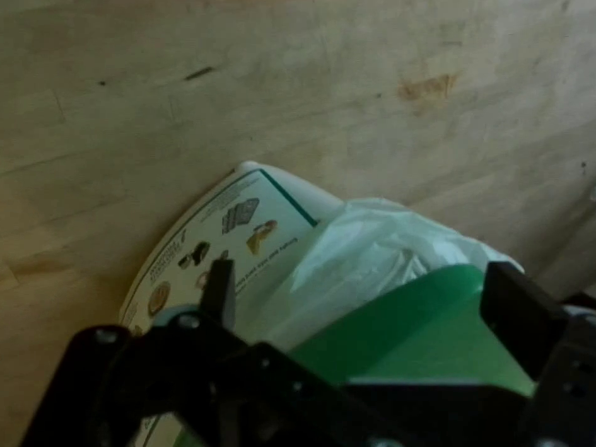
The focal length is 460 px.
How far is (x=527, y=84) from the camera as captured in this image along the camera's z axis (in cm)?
49.9

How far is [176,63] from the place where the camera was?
317 millimetres

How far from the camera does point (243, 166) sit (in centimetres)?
38.4

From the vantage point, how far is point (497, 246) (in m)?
0.647

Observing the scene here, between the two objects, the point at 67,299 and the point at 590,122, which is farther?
the point at 590,122

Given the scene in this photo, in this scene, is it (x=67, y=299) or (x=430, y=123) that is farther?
(x=430, y=123)

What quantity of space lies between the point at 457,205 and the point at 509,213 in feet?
0.348

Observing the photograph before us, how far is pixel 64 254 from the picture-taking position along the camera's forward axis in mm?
352

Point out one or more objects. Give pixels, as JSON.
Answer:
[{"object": "lid", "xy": [430, 332]}]

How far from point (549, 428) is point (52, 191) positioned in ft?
1.092

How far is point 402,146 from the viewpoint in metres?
0.461

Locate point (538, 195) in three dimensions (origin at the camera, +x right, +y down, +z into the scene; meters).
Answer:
(0.313, -0.037, 0.624)

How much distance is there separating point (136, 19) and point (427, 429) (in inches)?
11.57

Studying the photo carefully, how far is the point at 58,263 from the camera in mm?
353

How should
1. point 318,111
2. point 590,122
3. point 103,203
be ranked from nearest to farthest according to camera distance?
point 103,203 < point 318,111 < point 590,122

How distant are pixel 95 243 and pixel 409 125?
0.997 feet

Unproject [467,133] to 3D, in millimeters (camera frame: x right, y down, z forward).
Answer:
(177, -94, 497)

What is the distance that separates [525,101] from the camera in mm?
511
